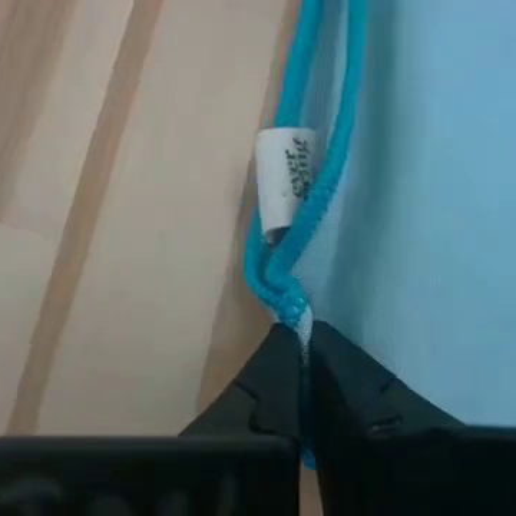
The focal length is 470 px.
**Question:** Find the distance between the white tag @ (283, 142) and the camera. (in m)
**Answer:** approximately 0.117 m

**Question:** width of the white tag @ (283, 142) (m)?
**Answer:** approximately 0.013 m

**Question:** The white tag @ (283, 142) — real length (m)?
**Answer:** approximately 0.026 m

